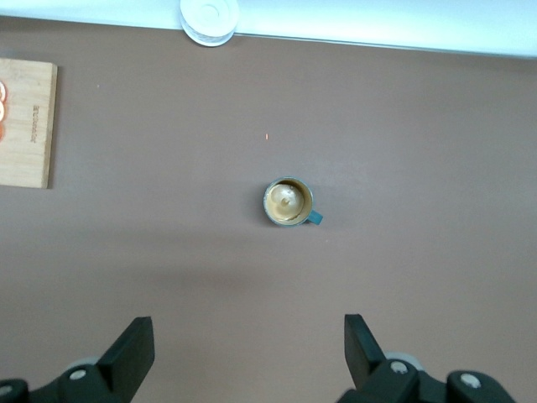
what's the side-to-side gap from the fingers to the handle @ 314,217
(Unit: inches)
About 3.8 in to the right, I think.

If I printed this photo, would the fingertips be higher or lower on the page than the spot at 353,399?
In the photo, the fingertips appear higher than the spot at 353,399.

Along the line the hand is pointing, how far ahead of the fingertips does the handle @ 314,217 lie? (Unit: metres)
0.436 m in the pointing direction.

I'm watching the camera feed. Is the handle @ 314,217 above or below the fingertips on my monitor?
In the image, the handle @ 314,217 is above the fingertips.

